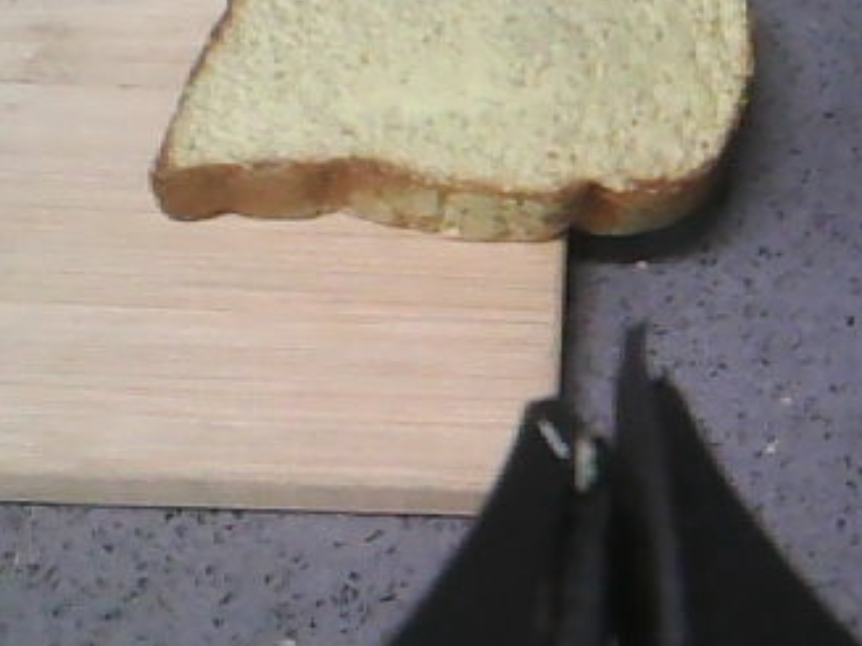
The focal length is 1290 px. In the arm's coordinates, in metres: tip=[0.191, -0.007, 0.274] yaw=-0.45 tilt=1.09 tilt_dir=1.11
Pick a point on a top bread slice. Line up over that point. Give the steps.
Top bread slice: at (475, 64)
Where the gripper would land: below the picture
Error right in the picture ~ -0.031 m
Error up in the picture ~ 0.184 m
Picture right, in the arm's axes = (cos(yaw), sin(yaw)) = (cos(-0.45), sin(-0.45)) = (0.900, -0.435)
Picture up, in the arm's axes = (-sin(yaw), cos(yaw)) = (0.435, 0.900)
Move = error right * picture right + error up * picture up = -0.031 * (0.900, -0.435) + 0.184 * (0.435, 0.900) = (0.052, 0.179) m
New position = tip + move = (0.191, -0.007) + (0.052, 0.179) = (0.243, 0.172) m
Distance to move = sqrt(0.052**2 + 0.179**2) = 0.186 m
Lined up already (within 0.02 m)? 0.186 >= 0.02, so no
